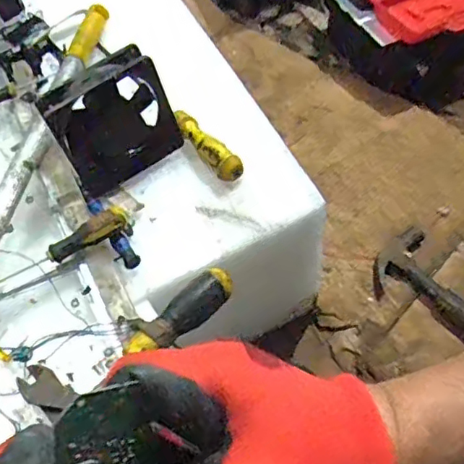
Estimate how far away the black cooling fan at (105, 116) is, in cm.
58.6
